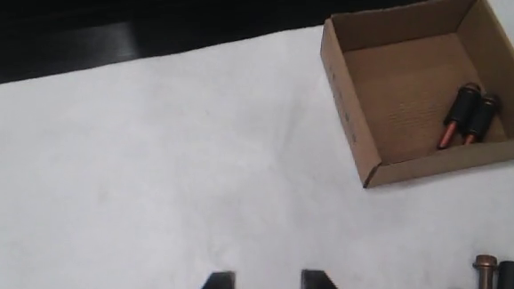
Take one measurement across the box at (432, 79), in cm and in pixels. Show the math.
Physical size ≈ 15.8 cm
Opposite edges: (417, 4), (451, 171)
Size in pixels = √((451 − 417)² + (171 − 4)²) = 170 px
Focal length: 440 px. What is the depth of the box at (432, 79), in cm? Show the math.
Distance = focal length × physical size ÷ size in pixels = 440 × 15.8 ÷ 170 = 40.9 cm
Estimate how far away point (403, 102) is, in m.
0.42
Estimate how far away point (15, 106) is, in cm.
42.7
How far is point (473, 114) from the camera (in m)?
0.39
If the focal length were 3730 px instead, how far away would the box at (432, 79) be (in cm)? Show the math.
Distance = focal length × physical size ÷ size in pixels = 3730 × 15.8 ÷ 170 = 346.7 cm
